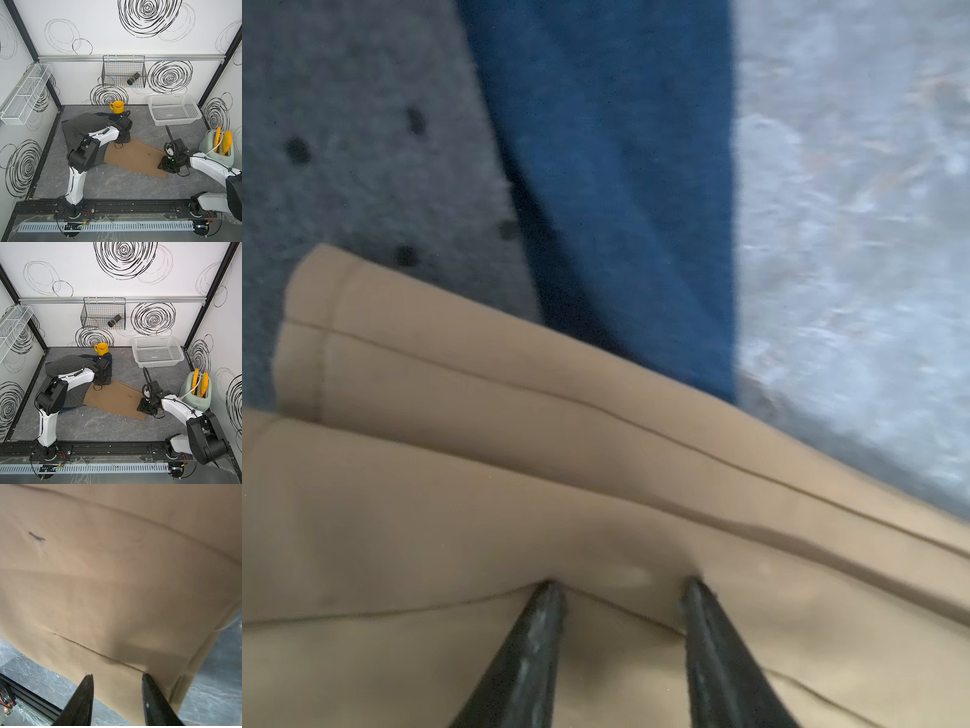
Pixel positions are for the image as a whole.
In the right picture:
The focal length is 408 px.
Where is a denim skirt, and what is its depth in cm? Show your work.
Pixel: (621, 189)
Opposite edges: (511, 202), (734, 200)
Apparent size = sqrt((734 - 511)**2 + (202 - 200)**2) = 223 px
True size ~ 5.7 cm
Depth = focal length * true size / apparent size = 408 * 5.7 / 223 = 10.4 cm
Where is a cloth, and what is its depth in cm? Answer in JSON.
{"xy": [482, 504], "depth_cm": 9.7}
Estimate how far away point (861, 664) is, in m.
0.117
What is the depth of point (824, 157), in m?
0.111
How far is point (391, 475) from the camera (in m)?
0.094
